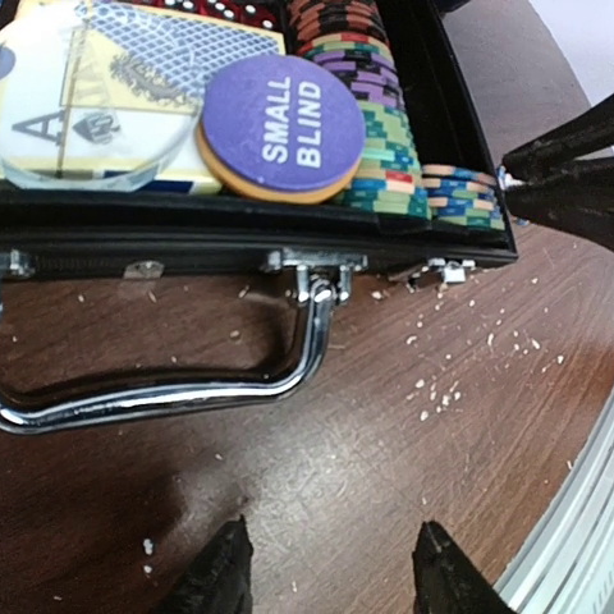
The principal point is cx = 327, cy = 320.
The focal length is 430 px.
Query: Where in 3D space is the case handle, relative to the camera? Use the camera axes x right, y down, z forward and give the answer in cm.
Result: (-4.3, 2.0, 10.7)
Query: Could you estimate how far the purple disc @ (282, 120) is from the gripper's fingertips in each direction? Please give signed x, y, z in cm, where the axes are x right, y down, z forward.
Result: (-1.4, -10.6, 1.4)
